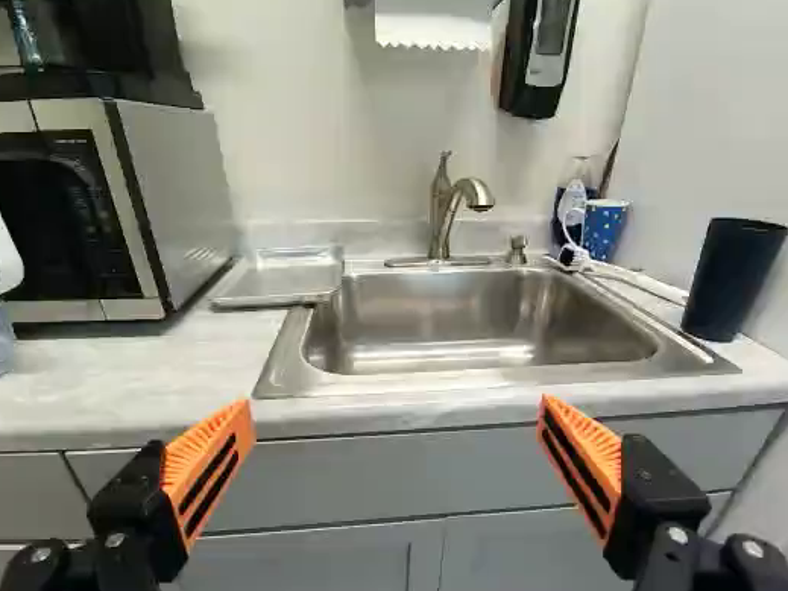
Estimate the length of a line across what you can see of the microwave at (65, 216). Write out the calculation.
True span ≈ 29.9 cm
Edge pixels: (61, 99), (69, 320)
Span in the image = √((69 - 61)² + (320 - 99)²) = 221 px
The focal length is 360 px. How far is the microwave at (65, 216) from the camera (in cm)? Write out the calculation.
Distance from the camera = focal length × true span / span in the image = 360 × 29.9 / 221 = 48.7 cm
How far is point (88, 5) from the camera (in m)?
0.498
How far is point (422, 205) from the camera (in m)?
0.923
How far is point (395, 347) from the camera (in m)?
0.874
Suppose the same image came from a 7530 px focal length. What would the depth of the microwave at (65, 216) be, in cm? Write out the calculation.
Distance from the camera = focal length × true span / span in the image = 7530 × 29.9 / 221 = 1018.8 cm
